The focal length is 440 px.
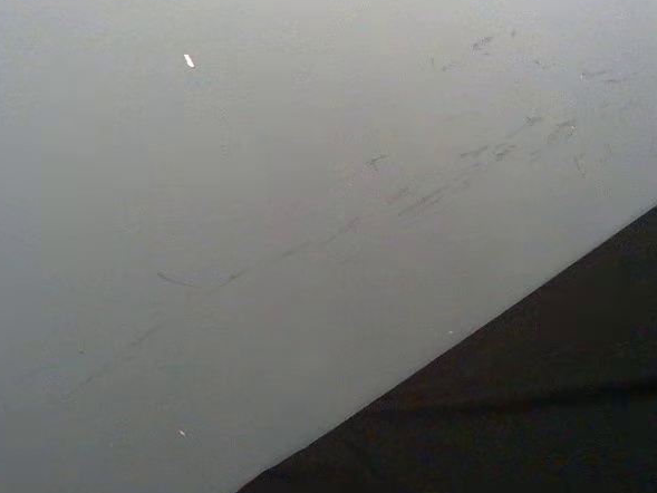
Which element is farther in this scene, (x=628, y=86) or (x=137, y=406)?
(x=628, y=86)

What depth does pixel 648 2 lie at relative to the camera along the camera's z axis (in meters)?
0.471

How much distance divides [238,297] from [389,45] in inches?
10.27

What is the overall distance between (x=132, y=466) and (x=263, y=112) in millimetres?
330

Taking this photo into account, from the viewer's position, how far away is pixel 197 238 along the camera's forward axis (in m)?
0.367

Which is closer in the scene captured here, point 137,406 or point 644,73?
point 137,406

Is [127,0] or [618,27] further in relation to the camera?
[618,27]

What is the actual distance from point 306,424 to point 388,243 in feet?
0.592

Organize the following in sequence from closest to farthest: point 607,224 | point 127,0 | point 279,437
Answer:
point 127,0, point 279,437, point 607,224

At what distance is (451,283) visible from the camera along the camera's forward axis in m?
0.456

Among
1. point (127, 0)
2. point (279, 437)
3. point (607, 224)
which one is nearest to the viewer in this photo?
point (127, 0)

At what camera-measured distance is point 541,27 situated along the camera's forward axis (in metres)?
0.433

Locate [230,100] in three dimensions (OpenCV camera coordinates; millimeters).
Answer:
(-79, -117, 353)

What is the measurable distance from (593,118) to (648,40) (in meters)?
0.108

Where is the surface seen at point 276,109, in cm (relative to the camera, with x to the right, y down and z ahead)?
(-4.4, -11.4, 36.6)

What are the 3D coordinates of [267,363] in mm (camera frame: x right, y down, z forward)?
(-57, 108, 408)

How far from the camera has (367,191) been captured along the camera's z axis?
409 millimetres

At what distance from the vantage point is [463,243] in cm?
45.5

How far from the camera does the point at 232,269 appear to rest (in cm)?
38.2

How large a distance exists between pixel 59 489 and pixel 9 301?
0.170 metres

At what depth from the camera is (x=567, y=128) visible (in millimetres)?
472

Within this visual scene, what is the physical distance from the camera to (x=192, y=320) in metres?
0.380

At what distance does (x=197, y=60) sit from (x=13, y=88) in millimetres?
128
